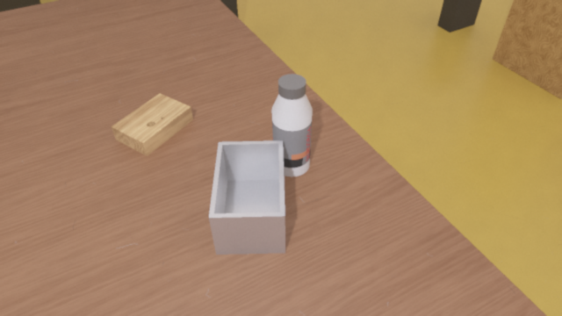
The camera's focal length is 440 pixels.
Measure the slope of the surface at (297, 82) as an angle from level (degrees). 0
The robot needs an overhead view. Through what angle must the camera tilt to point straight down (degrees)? 46
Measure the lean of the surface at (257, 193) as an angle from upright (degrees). 90
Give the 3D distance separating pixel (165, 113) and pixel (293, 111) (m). 0.209
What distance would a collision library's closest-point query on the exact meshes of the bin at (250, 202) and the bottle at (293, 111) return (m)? 0.005
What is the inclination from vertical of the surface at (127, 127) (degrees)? 90
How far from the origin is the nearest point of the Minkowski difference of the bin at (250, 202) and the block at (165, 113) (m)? 0.110
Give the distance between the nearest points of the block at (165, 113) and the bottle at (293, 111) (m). 0.142
